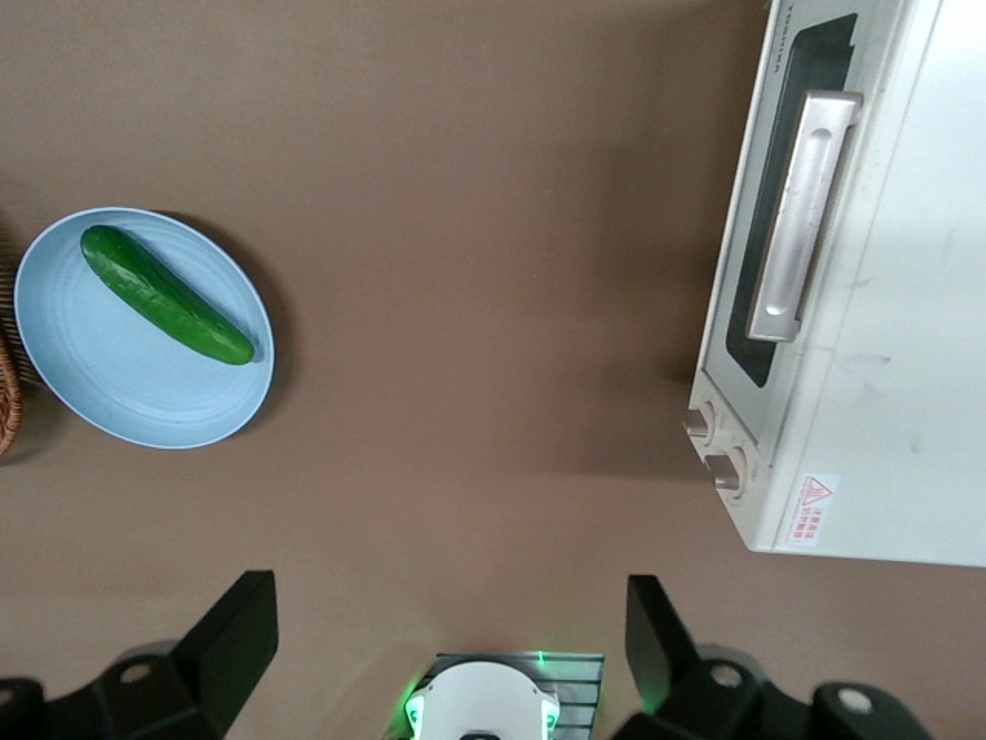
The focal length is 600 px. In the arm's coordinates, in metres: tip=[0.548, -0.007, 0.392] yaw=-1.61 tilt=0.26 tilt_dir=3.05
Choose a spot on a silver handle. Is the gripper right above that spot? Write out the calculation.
Silver handle: at (829, 111)
Spot straight below the gripper: (495, 263)
Offset right in the picture ≈ 0.176 m
Offset up in the picture ≈ 0.115 m
Picture right, in the arm's axes = (cos(yaw), sin(yaw)) = (cos(-1.61), sin(-1.61)) = (-0.039, -0.999)
Picture up, in the arm's axes = (-sin(yaw), cos(yaw)) = (0.999, -0.039)
Move = offset right × picture right + offset up × picture up = 0.176 × (-0.039, -0.999) + 0.115 × (0.999, -0.039) = (0.108, -0.180) m
Goal = tip + move = (0.548, -0.007) + (0.108, -0.180) = (0.656, -0.187) m
Distance to move = √(0.108² + (-0.180)²) = 0.210 m
Lined up (within 0.02 m)? 0.210 ≥ 0.02, so no
